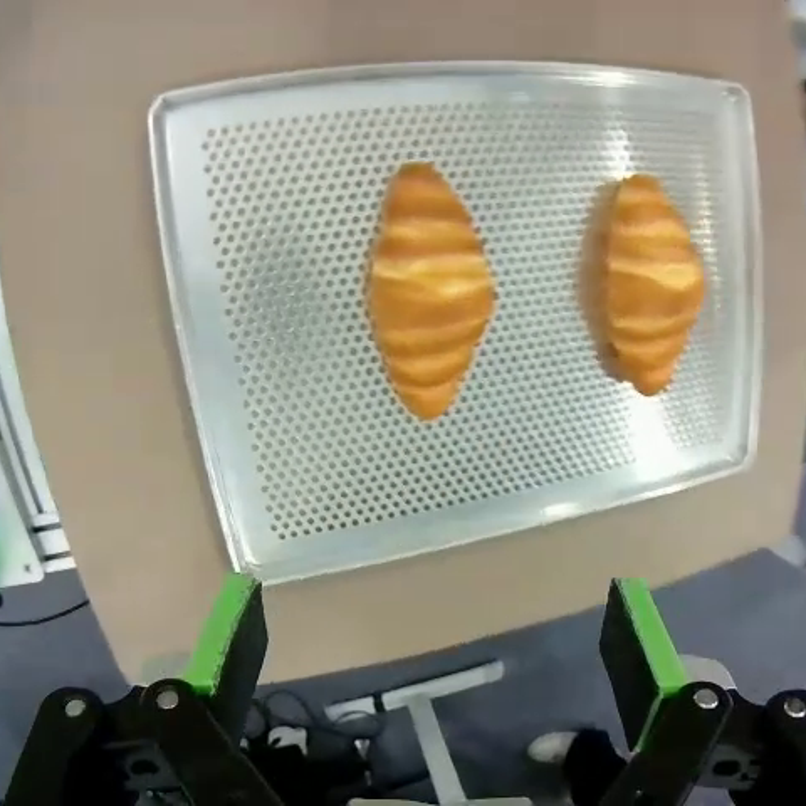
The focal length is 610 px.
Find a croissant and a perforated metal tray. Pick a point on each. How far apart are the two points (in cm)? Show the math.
Croissant: at (429, 277), depth ≈ 31.4 cm
Perforated metal tray: at (331, 479), depth ≈ 38.0 cm
Difference across the image ≈ 12.9 cm
Depth difference = 38.0 − 31.4 = 6.6 cm
Straight-line distance = √(difference across the image² + depth difference²) = √(12.9² + 6.6²) = 14.5 cm
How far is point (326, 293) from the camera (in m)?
0.348
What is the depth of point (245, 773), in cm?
7.2
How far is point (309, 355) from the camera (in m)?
0.355
